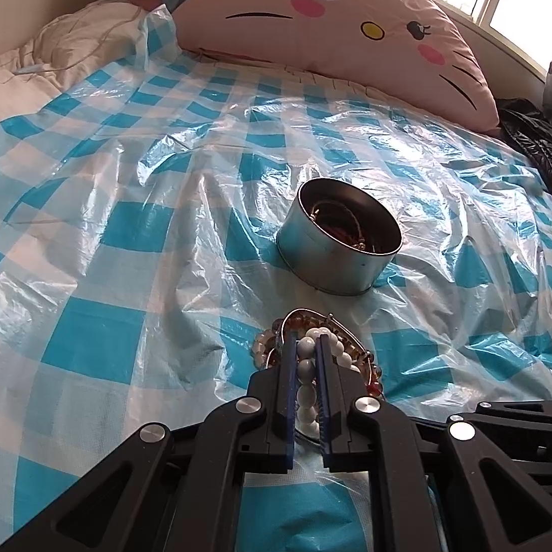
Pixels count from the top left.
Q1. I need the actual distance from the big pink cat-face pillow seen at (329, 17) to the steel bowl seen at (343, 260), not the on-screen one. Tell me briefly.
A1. Looks like 0.818 m.

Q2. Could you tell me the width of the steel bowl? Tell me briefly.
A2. roughly 0.088 m

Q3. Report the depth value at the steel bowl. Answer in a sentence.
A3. I'd estimate 0.226 m.

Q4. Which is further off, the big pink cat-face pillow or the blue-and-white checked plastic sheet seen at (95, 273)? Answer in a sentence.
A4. The big pink cat-face pillow sits farther back.

